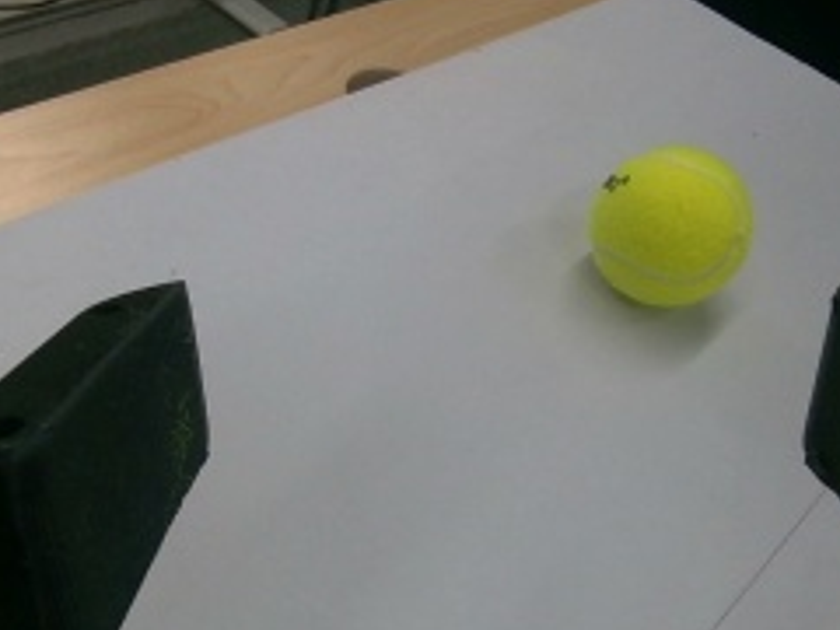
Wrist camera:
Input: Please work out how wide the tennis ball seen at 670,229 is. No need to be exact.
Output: 6cm
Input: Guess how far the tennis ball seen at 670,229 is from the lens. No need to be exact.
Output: 29cm
